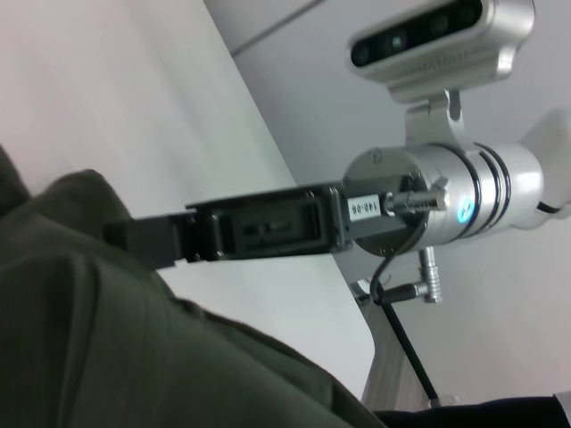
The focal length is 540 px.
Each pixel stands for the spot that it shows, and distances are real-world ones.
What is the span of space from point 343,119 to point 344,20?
0.117m

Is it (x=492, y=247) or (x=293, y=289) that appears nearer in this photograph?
(x=293, y=289)

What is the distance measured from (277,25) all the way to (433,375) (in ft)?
8.480

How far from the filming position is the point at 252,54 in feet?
2.297

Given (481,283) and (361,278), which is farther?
(481,283)

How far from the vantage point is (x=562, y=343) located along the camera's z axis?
257.7cm

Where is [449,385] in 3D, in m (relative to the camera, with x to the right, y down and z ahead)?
(0.892, 0.884, 2.882)

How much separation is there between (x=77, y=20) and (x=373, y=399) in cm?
229.9

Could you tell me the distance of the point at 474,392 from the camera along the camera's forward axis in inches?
112.19

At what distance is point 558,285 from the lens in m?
2.465

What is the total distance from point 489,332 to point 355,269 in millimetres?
2170

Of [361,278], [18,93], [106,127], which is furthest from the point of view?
[361,278]

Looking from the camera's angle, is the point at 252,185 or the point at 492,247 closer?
the point at 252,185

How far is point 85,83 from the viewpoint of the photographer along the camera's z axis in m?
0.428

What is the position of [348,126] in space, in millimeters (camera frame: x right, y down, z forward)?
(88, -118, 697)

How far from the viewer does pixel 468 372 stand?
2814 mm

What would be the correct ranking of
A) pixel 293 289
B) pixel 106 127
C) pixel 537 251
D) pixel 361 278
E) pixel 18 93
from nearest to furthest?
1. pixel 18 93
2. pixel 106 127
3. pixel 293 289
4. pixel 361 278
5. pixel 537 251

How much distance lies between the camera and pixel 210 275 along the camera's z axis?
0.473 m

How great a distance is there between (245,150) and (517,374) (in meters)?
2.576

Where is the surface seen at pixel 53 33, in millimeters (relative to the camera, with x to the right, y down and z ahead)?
(-173, -141, 419)

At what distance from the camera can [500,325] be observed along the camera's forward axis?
2643mm

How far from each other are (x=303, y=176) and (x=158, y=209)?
32.6 centimetres

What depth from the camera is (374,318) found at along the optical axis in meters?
2.812
